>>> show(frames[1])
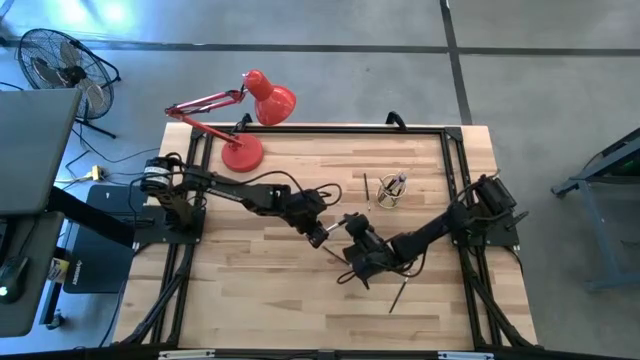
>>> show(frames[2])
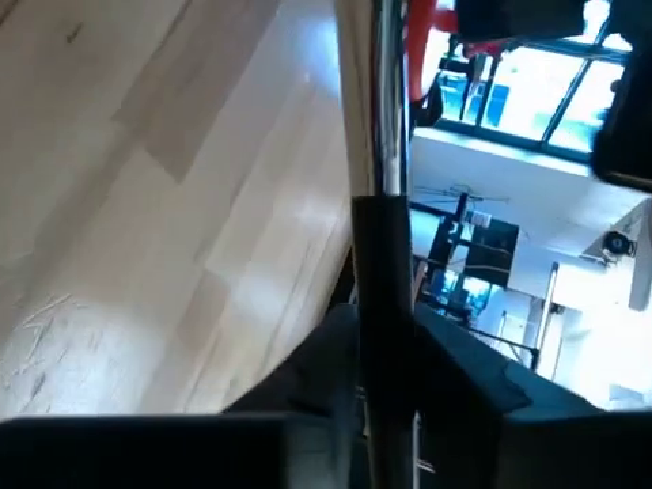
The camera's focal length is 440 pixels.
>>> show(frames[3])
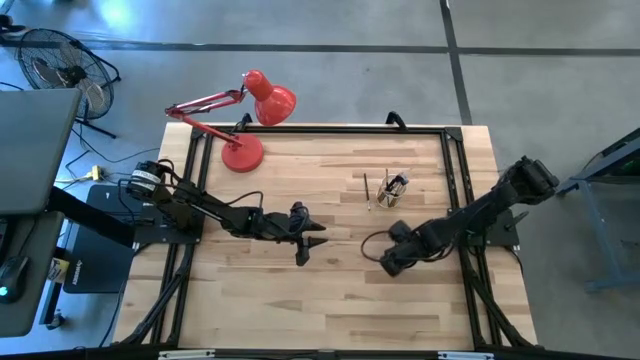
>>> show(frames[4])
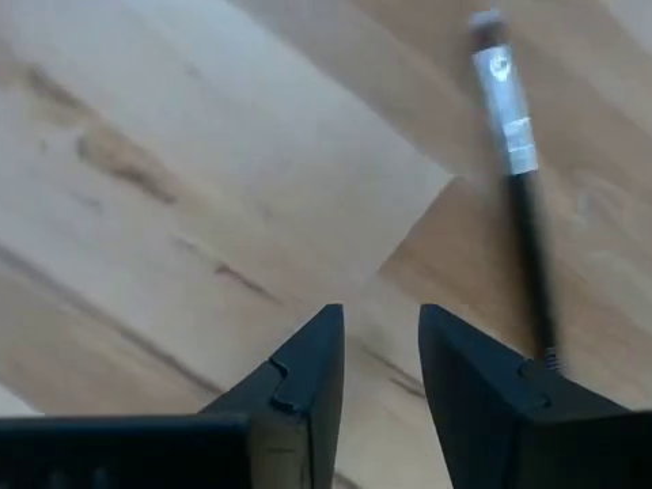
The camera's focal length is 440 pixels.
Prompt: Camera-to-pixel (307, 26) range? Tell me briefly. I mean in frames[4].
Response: Measured from the camera, pixel (307, 26) is 11.1 centimetres away.

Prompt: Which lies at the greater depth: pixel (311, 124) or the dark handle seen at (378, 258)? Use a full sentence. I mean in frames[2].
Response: When pixel (311, 124) and the dark handle seen at (378, 258) are compared by camera distance, the farther is pixel (311, 124).

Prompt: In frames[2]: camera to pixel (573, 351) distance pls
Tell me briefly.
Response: In camera coordinates, pixel (573, 351) has a depth of 361.2 centimetres.

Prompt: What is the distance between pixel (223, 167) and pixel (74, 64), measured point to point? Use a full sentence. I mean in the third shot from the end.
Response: The segment joining pixel (223, 167) and pixel (74, 64) has a length of 8.6 centimetres.

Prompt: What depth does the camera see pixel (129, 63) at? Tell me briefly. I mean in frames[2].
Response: The distance between the lens and pixel (129, 63) is 13.1 centimetres.

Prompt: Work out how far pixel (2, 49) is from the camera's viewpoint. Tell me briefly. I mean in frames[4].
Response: Pixel (2, 49) has a depth from the camera of 12.1 centimetres.

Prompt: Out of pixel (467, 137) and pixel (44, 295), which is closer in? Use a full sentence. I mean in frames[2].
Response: Out of pixel (467, 137) and pixel (44, 295), closest to the camera is pixel (44, 295).

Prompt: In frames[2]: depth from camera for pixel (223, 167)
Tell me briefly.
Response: Pixel (223, 167) has a depth from the camera of 19.7 centimetres.

